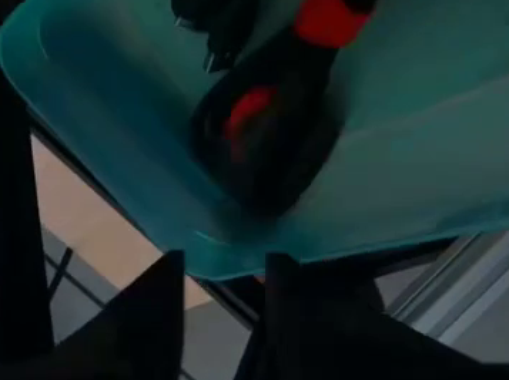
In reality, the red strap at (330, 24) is 1 in wide.
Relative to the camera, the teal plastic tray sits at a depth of 7 in.
